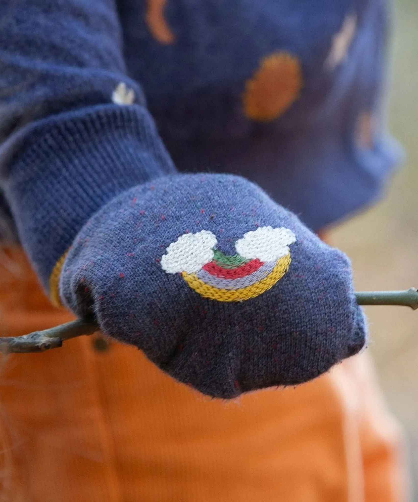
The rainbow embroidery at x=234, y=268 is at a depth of 245 millimetres.
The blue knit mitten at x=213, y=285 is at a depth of 244 millimetres.
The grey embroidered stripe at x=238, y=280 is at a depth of 245 millimetres.
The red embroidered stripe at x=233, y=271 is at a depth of 245 millimetres.
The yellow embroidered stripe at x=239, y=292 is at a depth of 245 millimetres.
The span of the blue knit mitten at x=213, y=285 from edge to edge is 66 millimetres.
